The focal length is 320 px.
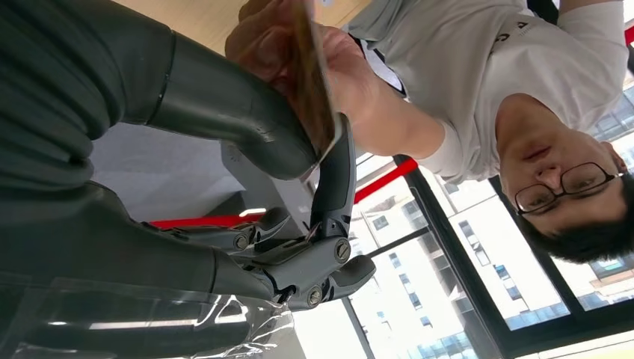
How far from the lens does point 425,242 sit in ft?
11.116

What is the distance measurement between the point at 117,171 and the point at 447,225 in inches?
110.70

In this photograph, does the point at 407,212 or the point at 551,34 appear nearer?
the point at 551,34

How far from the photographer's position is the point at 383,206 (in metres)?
3.727

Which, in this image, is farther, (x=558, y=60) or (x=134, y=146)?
(x=134, y=146)

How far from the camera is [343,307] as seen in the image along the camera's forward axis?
3718 mm

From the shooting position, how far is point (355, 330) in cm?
360.9

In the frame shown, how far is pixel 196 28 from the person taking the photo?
0.444 metres

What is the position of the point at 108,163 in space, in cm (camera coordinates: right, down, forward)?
(-120.9, -11.8, 186.6)

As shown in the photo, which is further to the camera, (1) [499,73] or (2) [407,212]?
(2) [407,212]

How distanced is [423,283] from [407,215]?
29.00 inches

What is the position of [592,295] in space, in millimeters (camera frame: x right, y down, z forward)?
(2187, 888, 2521)

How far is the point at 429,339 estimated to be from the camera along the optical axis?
323.9 centimetres

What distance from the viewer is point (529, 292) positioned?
2808mm

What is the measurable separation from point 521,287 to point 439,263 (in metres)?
0.725

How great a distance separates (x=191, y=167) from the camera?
2322 millimetres

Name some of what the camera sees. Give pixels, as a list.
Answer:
- thin brownish card (314, 75)

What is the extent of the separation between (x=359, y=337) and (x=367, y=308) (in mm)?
331
